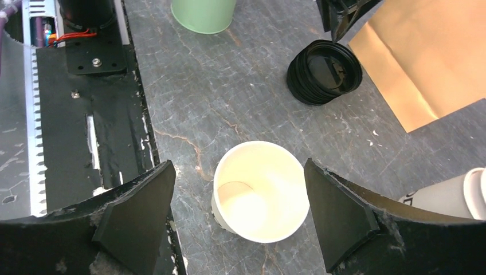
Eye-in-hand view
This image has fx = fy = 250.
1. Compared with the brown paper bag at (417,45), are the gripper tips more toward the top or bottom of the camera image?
bottom
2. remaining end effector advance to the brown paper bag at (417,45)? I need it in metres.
0.279
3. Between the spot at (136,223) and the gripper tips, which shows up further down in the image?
the spot at (136,223)
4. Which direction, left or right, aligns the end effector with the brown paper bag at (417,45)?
right
